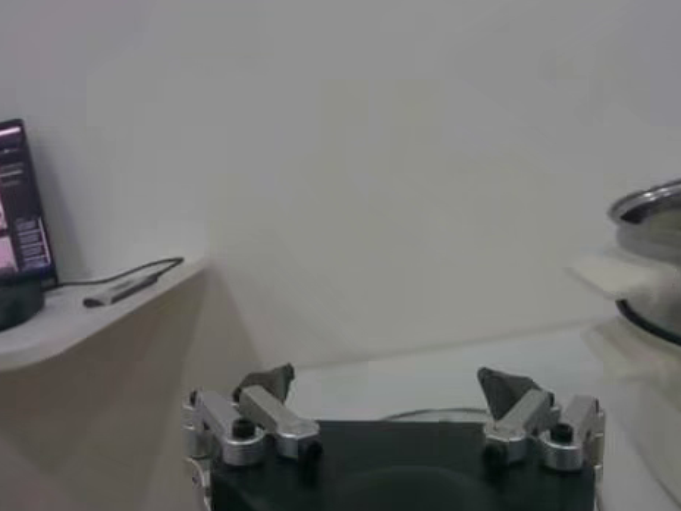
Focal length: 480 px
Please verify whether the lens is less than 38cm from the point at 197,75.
no
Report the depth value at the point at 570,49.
I'd say 61.6cm.
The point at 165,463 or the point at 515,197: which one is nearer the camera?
The point at 515,197.
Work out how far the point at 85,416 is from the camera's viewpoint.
I'd say 84.7cm.
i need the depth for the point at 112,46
72.3cm or so.
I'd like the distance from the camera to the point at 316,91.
I'd estimate 68.4cm.
